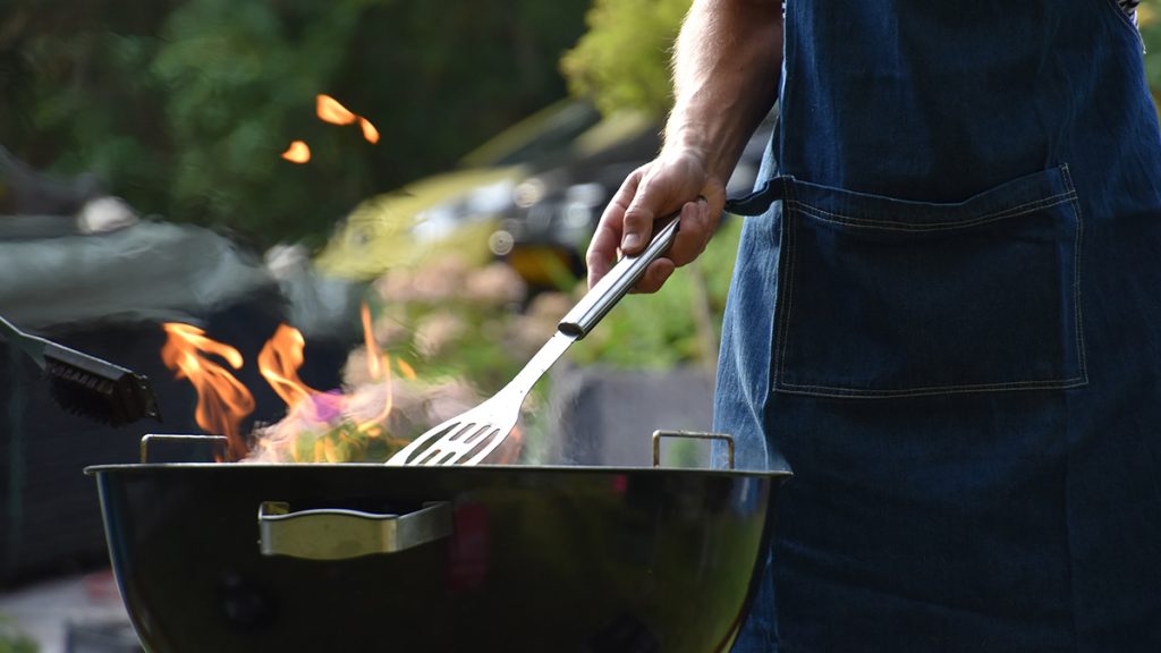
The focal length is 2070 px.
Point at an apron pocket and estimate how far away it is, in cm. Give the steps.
Pixel: (930, 291)
Endpoints: (777, 300), (1078, 280)
Size in pixels = √((1078 - 777)² + (300 - 280)²) = 302 px
True size ≈ 25.7 cm
Depth = focal length · true size / size in pixels = 2070 · 25.7 / 302 = 176.2 cm
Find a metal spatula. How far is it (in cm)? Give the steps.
Pixel: (510, 400)
Endpoints: (387, 463), (677, 223)
Size in pixels = √((677 - 387)² + (463 - 223)²) = 376 px
True size ≈ 29.8 cm
Depth = focal length · true size / size in pixels = 2070 · 29.8 / 376 = 164.1 cm
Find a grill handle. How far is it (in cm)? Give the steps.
Pixel: (346, 531)
Endpoints: (260, 533), (450, 526)
Size in pixels = √((450 - 260)² + (533 - 526)²) = 190 px
True size ≈ 13.2 cm
Depth = focal length · true size / size in pixels = 2070 · 13.2 / 190 = 143.8 cm
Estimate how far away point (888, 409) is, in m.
1.765
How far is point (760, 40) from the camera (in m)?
1.915
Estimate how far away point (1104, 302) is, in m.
1.774
